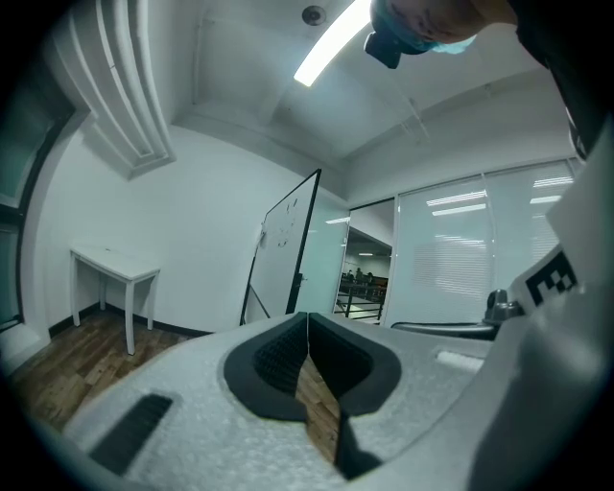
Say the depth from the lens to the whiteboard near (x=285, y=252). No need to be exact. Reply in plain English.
The distance from the camera to the whiteboard near (x=285, y=252) is 3 ft.
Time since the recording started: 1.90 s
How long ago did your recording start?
1.90 s ago
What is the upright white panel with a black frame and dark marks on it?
It is a whiteboard.
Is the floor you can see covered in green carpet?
No, it isn't.
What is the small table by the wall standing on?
The small table is standing on a wood-look floor.
